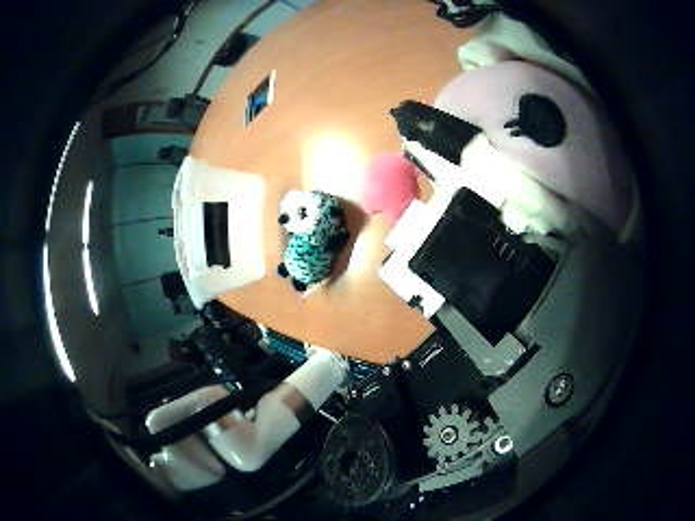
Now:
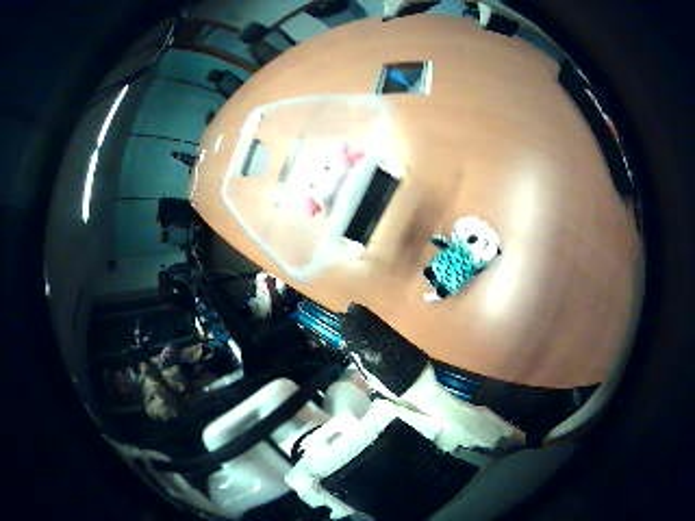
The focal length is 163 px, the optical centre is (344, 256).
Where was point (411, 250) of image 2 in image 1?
hidden
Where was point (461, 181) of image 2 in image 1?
[301, 160]
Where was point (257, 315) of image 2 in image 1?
[268, 353]
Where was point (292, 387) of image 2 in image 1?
[223, 397]
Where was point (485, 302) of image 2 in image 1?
[376, 278]
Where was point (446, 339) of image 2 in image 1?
[359, 335]
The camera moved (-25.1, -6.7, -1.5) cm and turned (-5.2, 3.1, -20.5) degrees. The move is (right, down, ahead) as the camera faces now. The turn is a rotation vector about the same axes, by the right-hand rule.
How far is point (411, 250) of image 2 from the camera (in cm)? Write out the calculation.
Match in image 1: hidden, so can't triangulate
Depth by eye ≈ 32.4 cm
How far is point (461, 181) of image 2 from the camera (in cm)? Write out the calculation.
Match in image 1: (301, 160)
Lens distortion: too large to triangulate
Depth by eye ≈ 26.0 cm
